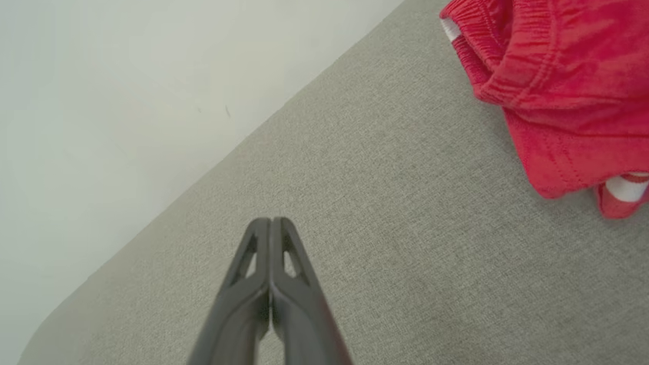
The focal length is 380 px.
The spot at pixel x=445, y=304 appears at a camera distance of 20.0 cm.
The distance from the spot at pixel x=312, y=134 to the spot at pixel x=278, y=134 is 6.8 cm.
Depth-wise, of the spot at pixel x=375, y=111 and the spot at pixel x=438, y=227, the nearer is the spot at pixel x=438, y=227.
